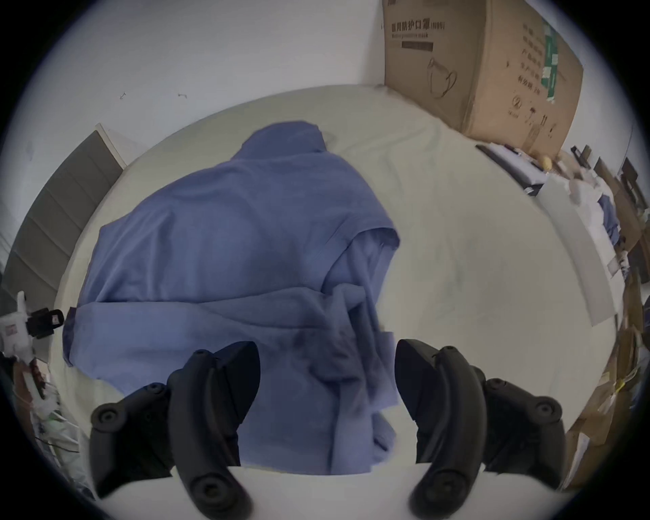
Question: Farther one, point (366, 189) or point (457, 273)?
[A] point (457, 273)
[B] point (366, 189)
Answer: B

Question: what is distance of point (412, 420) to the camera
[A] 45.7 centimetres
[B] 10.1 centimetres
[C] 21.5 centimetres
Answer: B

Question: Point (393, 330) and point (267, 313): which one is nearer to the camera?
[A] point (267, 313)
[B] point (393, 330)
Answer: B

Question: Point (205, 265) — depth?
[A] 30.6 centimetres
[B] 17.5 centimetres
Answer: B

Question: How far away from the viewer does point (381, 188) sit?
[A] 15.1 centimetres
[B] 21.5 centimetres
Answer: B

